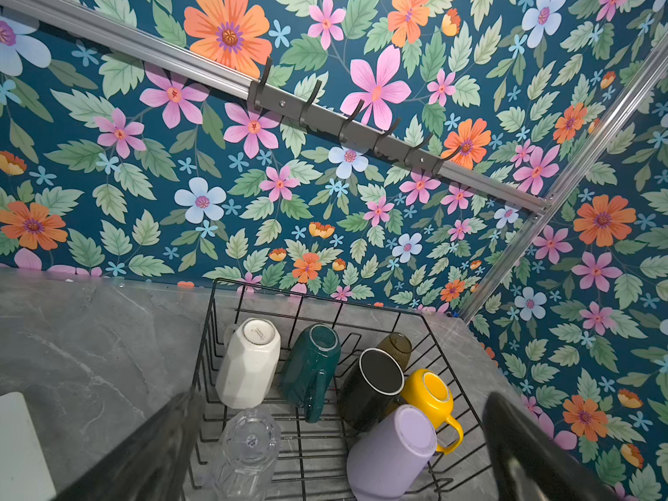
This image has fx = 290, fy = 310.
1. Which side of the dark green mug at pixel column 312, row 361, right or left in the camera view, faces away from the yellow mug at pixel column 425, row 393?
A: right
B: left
B
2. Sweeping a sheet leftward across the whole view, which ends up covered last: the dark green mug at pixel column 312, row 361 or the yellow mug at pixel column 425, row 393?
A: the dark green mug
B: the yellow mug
A
